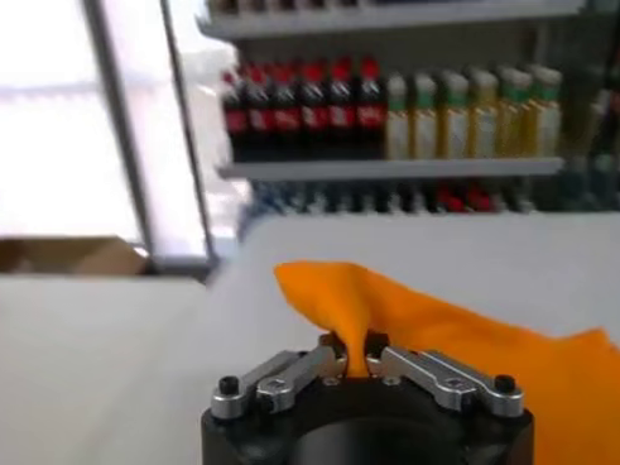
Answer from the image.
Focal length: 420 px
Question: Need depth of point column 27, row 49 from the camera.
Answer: 1.80 m

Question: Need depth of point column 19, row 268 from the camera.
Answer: 2.12 m

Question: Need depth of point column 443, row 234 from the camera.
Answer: 0.52 m

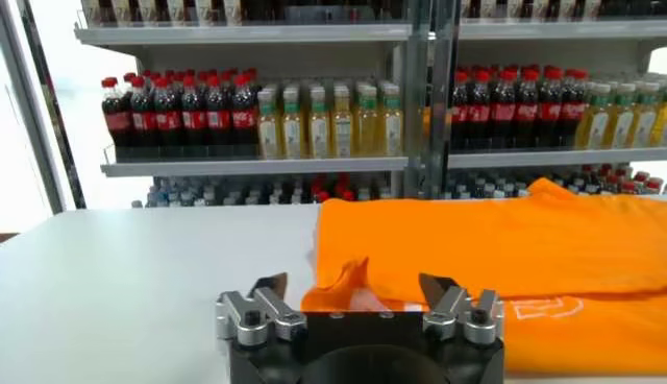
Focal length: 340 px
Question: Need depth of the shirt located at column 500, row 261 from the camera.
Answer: 0.35 m

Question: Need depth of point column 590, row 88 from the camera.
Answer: 1.02 m

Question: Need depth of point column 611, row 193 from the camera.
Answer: 1.09 m

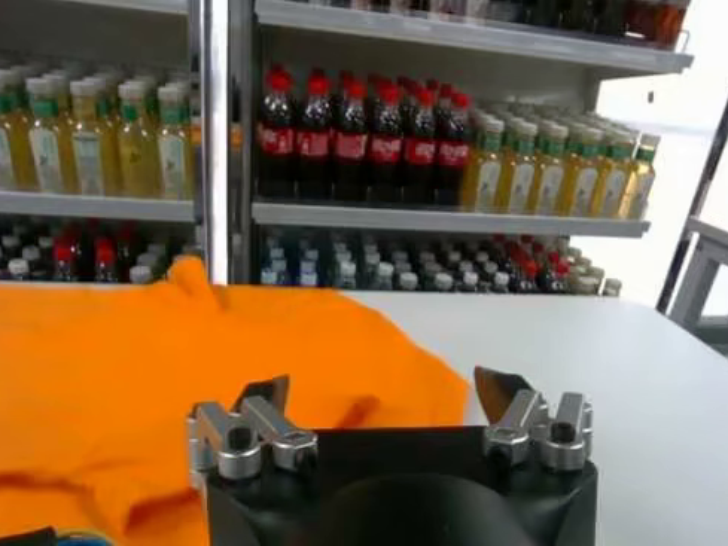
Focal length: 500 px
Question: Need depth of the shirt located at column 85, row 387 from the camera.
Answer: 0.32 m

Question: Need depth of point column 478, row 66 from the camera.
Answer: 1.27 m

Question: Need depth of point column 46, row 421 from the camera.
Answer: 0.29 m

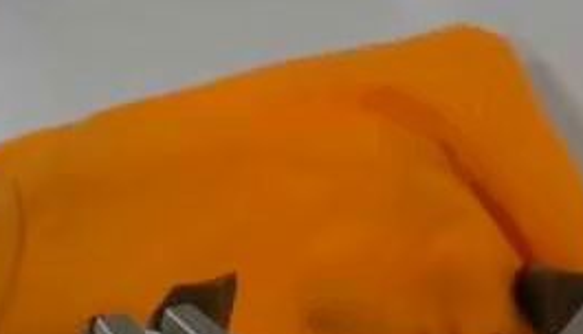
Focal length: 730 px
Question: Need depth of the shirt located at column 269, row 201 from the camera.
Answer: 0.30 m

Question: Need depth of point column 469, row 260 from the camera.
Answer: 0.25 m

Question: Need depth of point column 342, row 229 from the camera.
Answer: 0.28 m

